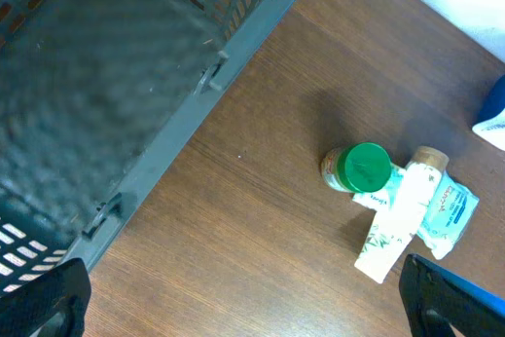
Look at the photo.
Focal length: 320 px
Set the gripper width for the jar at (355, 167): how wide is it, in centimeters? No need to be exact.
6 cm
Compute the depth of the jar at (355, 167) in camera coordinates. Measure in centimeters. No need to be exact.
41 cm
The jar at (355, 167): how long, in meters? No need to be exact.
0.10 m
